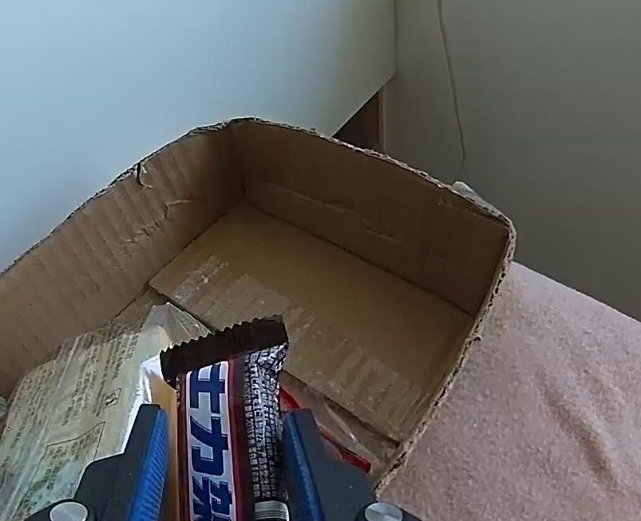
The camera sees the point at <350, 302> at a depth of twenty-four centimetres.
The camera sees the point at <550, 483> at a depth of seventeen centimetres.
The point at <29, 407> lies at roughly sixteen centimetres from the camera.
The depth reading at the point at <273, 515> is ten centimetres.
